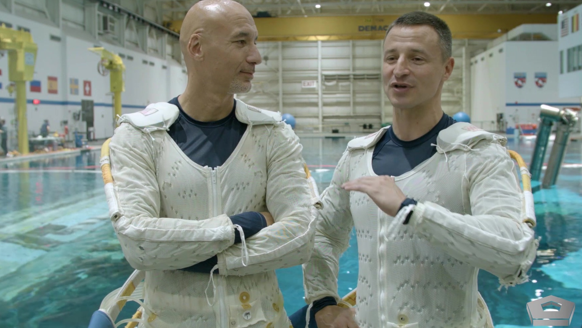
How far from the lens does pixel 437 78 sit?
186 centimetres

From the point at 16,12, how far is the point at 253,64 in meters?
20.3

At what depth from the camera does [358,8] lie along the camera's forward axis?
3310 cm

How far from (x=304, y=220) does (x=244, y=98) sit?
34478mm

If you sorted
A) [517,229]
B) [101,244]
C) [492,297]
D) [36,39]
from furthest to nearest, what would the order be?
[36,39], [101,244], [492,297], [517,229]

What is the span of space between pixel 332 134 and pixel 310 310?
104 ft

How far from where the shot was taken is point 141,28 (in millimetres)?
30103

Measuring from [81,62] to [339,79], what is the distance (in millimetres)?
18264

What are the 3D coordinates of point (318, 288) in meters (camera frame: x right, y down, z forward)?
(0.11, 0.49, 2.04)

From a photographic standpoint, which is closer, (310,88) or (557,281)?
(557,281)

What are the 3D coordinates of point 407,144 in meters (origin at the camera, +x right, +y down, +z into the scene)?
(0.43, -0.07, 1.92)

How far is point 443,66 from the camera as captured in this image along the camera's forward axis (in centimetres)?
189

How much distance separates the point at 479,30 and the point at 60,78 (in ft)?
81.6

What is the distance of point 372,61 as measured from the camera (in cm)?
3596

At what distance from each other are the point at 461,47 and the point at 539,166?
2800 cm

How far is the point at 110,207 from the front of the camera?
1.80m

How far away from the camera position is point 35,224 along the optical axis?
24.6 feet

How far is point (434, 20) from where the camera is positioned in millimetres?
1862

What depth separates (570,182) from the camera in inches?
443

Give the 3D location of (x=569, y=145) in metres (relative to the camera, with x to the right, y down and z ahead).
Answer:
(12.46, -0.85, 23.02)

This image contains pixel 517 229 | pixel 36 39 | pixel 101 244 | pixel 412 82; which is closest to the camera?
pixel 517 229

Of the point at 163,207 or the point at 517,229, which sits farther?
the point at 163,207

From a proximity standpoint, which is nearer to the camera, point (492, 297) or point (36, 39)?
point (492, 297)
